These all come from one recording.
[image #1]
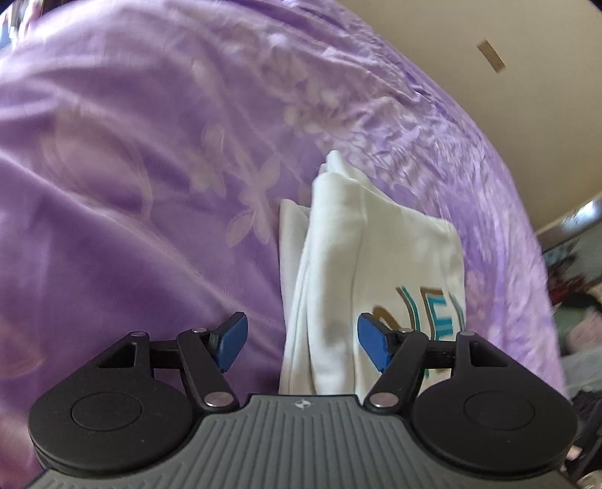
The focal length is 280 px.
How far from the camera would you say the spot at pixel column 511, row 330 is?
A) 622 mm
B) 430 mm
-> B
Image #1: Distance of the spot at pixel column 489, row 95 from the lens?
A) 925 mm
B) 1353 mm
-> B
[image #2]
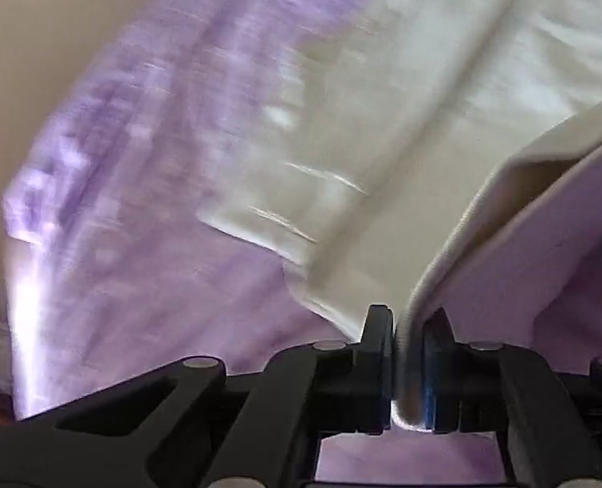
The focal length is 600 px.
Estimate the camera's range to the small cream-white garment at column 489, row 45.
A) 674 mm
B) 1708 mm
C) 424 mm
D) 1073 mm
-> C
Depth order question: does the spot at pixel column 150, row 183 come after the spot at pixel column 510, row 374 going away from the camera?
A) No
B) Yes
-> B
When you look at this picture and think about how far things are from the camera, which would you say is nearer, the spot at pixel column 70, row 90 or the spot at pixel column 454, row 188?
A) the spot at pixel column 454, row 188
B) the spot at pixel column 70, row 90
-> A
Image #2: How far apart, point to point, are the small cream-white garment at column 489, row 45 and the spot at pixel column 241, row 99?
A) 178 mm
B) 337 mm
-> B
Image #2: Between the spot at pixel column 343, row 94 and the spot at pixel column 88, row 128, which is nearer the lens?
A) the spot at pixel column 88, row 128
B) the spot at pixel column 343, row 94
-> B
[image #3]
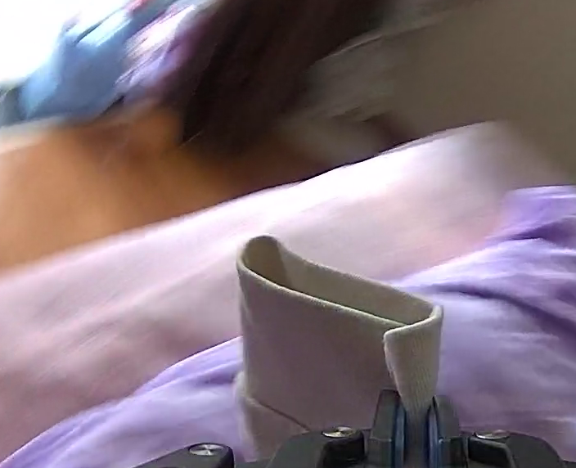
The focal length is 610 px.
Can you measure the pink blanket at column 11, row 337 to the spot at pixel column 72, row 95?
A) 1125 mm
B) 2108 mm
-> A
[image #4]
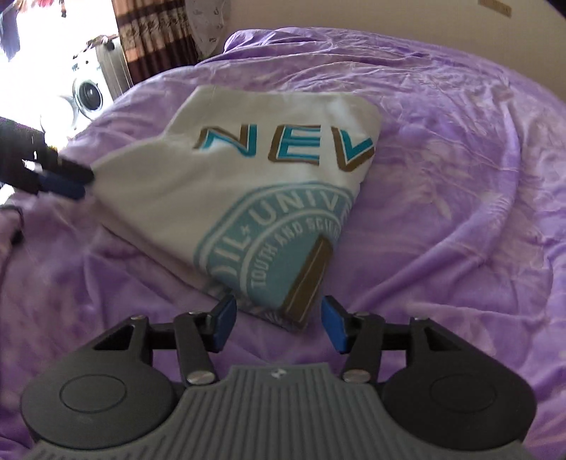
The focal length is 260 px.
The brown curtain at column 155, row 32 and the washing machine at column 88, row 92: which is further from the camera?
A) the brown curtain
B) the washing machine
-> B
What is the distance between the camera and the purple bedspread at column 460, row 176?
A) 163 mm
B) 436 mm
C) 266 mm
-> C
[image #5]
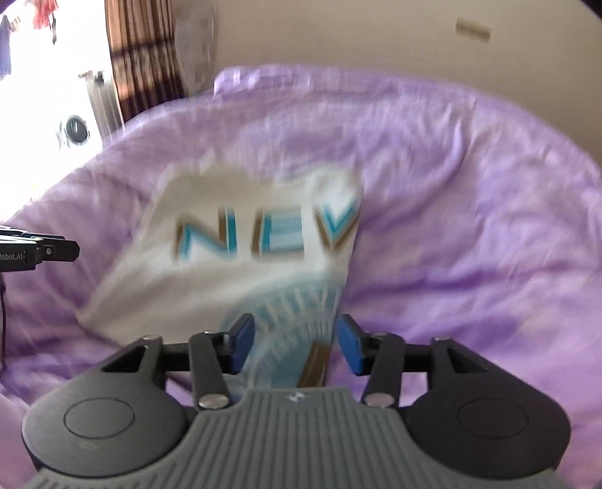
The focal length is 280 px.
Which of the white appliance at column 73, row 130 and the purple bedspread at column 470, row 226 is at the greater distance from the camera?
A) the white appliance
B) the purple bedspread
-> A
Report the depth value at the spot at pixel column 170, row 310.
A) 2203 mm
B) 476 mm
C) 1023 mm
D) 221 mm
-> D
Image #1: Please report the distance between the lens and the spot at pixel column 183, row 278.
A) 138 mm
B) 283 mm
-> A
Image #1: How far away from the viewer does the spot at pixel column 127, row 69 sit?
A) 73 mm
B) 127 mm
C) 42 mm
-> B
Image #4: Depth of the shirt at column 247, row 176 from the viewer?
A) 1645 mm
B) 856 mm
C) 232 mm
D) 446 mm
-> C
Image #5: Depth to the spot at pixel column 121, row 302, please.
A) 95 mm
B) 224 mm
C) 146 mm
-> B
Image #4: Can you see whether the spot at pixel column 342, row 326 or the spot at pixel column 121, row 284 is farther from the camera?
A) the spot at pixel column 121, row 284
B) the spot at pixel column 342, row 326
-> A
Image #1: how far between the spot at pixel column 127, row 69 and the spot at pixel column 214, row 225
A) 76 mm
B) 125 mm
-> B
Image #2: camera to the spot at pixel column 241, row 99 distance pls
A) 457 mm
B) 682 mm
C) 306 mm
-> B
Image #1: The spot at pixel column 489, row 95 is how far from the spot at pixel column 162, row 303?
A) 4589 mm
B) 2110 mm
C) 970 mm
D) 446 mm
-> B
